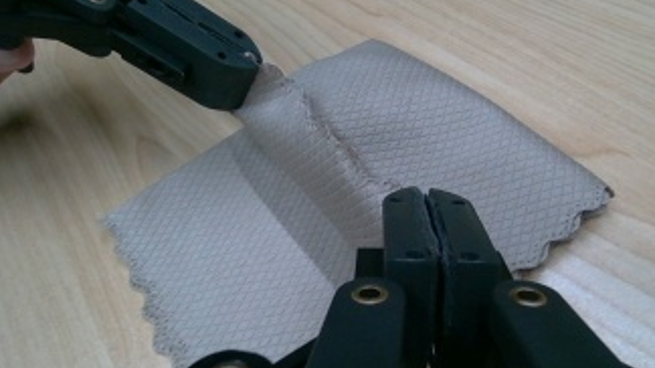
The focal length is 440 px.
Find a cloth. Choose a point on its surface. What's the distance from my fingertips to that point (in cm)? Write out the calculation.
Where the fingertips would meet: at (422, 237), depth: about 11.2 cm
Cloth: at (241, 235), depth: about 16.0 cm
Ahead = object depth - fingertip depth = 16.0 - 11.2 = 4.8 cm
Right of the fingertips: about -6.2 cm
Down from the fingertips: about 0.2 cm
Total distance = sqrt(ahead^2 + right^2 + down^2) = sqrt(4.8^2 + (-6.2)^2 + 0.2^2) = 7.8 cm
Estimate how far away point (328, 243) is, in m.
0.142
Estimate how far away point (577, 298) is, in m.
0.130
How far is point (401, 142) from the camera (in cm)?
15.5
